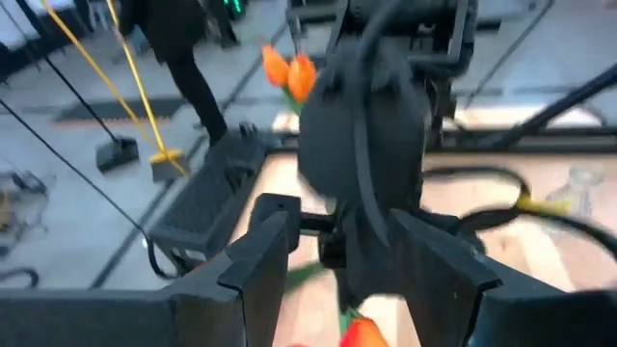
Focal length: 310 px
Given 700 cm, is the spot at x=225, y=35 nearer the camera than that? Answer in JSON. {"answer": true}
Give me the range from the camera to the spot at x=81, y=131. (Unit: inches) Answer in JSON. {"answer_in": 118.0}
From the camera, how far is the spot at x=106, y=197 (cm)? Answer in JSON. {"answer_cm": 217.0}
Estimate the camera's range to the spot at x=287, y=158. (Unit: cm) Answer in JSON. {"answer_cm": 73.6}
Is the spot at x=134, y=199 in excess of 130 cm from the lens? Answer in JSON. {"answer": true}
